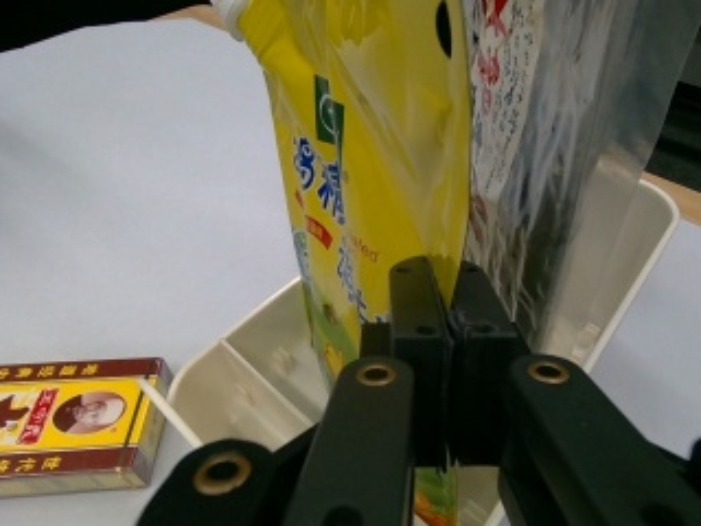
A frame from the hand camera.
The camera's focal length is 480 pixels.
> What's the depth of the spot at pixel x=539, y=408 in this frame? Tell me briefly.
Looks like 60 mm.
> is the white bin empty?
No, there are packages standing in it.
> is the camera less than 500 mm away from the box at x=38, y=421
Yes
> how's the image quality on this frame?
It's a bit soft and grainy, but the main objects are still recognizable.
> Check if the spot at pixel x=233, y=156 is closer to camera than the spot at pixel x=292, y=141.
No
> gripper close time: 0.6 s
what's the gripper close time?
0.6 s
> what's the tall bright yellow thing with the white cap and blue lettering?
a yellow spouted pouch
